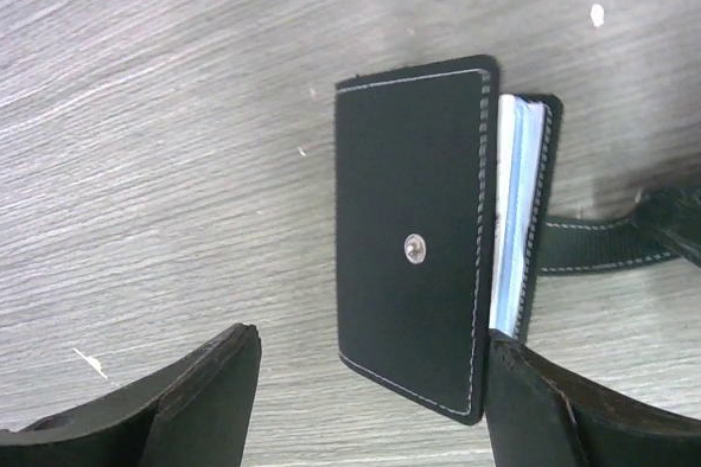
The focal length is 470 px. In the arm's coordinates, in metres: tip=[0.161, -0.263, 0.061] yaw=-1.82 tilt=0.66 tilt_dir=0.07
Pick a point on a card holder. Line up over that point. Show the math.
Card holder: pixel (413, 176)
Where the gripper would land: (384, 314)
Gap right in the picture ≈ 0.010 m
Gap up in the picture ≈ 0.051 m
Picture right, in the arm's axes = (cos(yaw), sin(yaw)) = (cos(-1.82), sin(-1.82)) = (-0.247, -0.969)
Picture up, in the arm's axes = (-sin(yaw), cos(yaw)) = (0.969, -0.247)
Move = gap right × picture right + gap up × picture up = 0.010 × (-0.247, -0.969) + 0.051 × (0.969, -0.247) = (0.047, -0.022) m
Target = tip + move = (0.161, -0.263) + (0.047, -0.022) = (0.208, -0.285) m
Distance to move = √(0.047² + (-0.022)²) = 0.052 m
Lined up before moving (within 0.02 m)? 0.052 ≥ 0.02, so no
